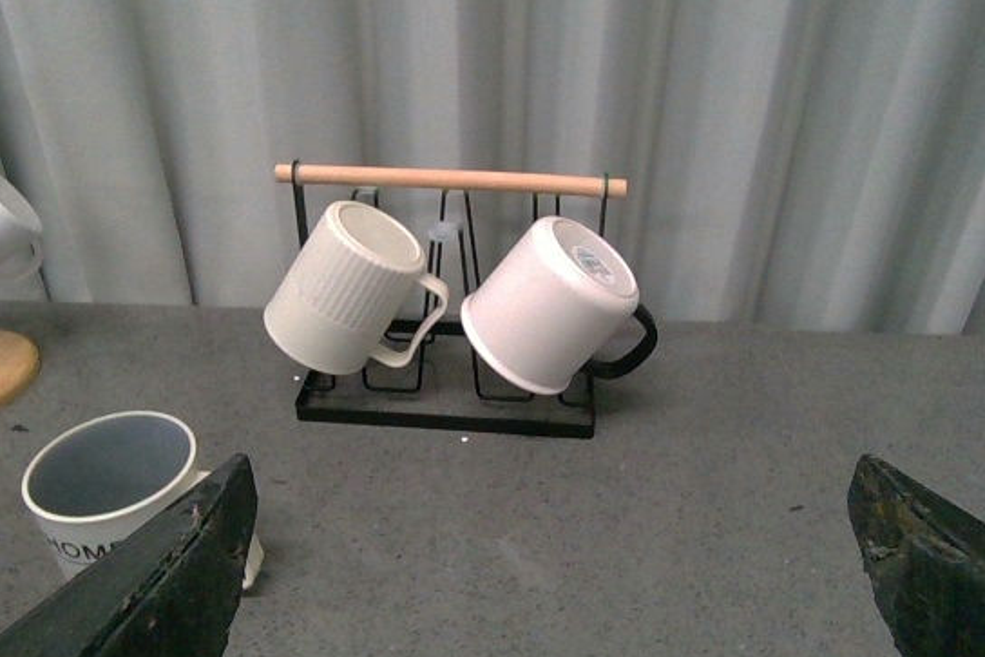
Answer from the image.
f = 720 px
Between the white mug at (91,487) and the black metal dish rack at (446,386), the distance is 271 mm.
